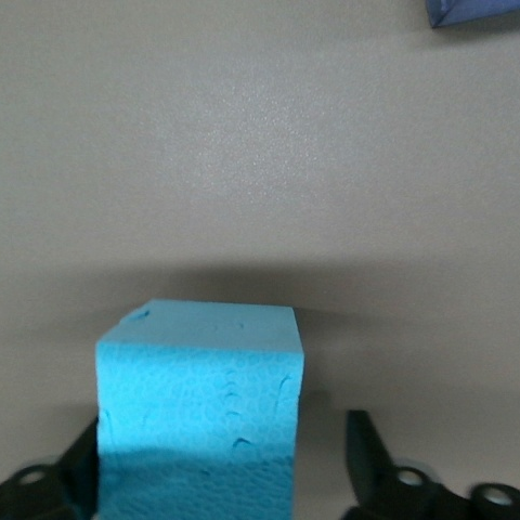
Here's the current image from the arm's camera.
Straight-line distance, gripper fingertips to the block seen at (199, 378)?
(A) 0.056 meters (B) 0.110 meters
(A) 0.056 meters
